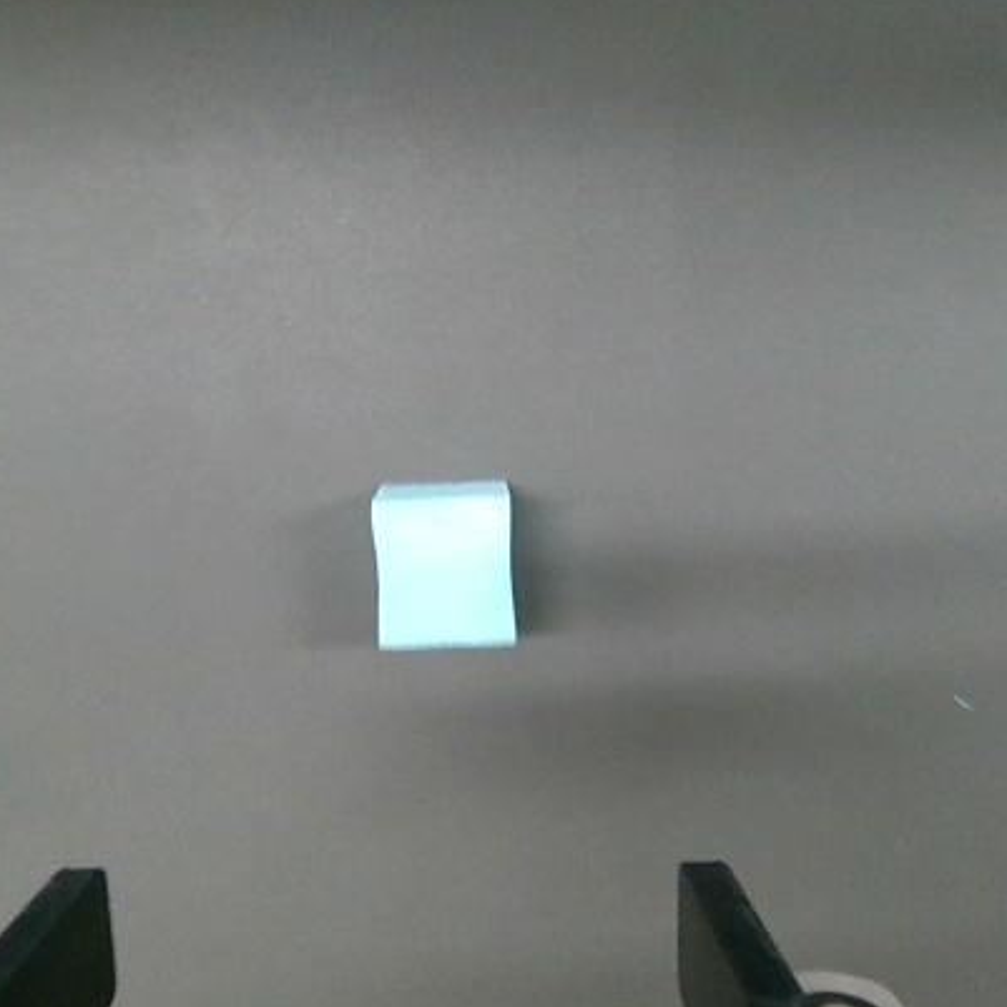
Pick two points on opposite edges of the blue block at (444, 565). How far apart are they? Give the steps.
Actual span ≈ 5.3 cm
Endpoints: (377, 568), (507, 563)
Span in the image = √((507 - 377)² + (568 - 563)²) = 130 px
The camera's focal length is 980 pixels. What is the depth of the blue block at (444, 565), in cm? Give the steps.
Distance = focal length × actual span / span in the image = 980 × 5.3 / 130 = 40.0 cm
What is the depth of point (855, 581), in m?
0.461
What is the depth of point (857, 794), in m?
0.482
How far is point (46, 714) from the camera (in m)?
0.477
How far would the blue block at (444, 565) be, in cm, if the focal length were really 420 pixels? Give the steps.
Distance = focal length × actual span / span in the image = 420 × 5.3 / 130 = 17.1 cm
